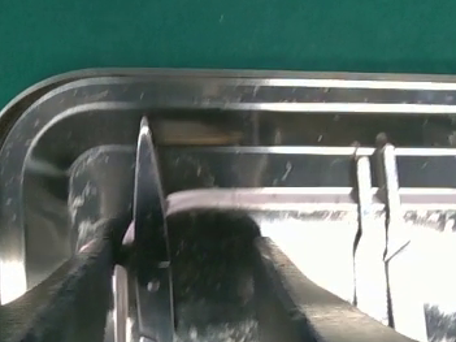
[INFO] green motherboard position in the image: green motherboard not found
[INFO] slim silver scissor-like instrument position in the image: (x=147, y=223)
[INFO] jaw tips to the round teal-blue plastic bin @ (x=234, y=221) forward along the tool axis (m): no round teal-blue plastic bin visible
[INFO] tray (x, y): (x=1, y=182)
